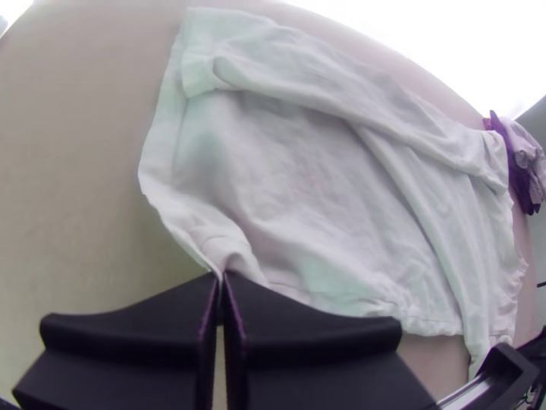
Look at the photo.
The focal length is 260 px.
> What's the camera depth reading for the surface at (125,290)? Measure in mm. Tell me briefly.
122 millimeters from the camera.
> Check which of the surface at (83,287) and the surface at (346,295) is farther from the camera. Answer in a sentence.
The surface at (346,295) is further.
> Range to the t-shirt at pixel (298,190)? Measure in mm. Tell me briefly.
Roughly 179 millimeters.
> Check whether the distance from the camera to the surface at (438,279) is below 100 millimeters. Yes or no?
no
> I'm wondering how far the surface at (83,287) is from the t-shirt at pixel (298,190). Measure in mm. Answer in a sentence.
The distance is about 150 millimeters.
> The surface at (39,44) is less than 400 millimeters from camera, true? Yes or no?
yes
